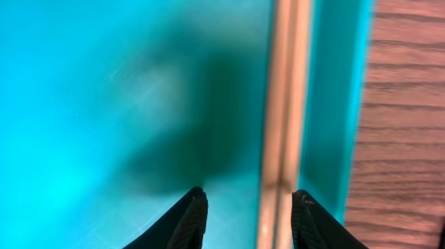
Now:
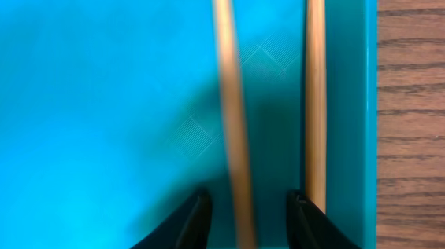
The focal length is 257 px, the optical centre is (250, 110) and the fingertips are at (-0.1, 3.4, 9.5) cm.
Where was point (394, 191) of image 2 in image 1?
[358, 171]
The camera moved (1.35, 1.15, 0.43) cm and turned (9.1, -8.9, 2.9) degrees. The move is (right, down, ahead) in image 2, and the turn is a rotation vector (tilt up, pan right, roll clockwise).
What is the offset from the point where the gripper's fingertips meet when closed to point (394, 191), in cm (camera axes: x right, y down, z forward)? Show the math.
Same point in image 1: (358, 171)
Lens distortion: small
Corrected for the turn = (358, 171) rotated by (-9.1, 8.9, -2.9) degrees = (421, 216)
Shift in x = 421 - 394 = 27 px
Pixels from centre = 421 - 250 = 171 px
Depth = (focal length * move right - pixels from centre * move ahead) / shift = (257 * 1.35 - 171 * 0.43) / 27 = (346.95 - 73.53) / 27 = 273.42 / 27 = 10.1 cm
Right of the camera = (x - centre x) * depth / focal length = (394 - 250) * 10.1 / 257 = 5.7 cm
Down from the camera = (y - centre y) * depth / focal length = (191 - 110) * 10.1 / 257 = 3.2 cm
Offset = (right, down, depth) - fingertips = (5.7, 3.2, 10.1) - (-0.1, 3.4, 9.5) = (5.8, -0.2, 0.6) cm
Between the fingers? no
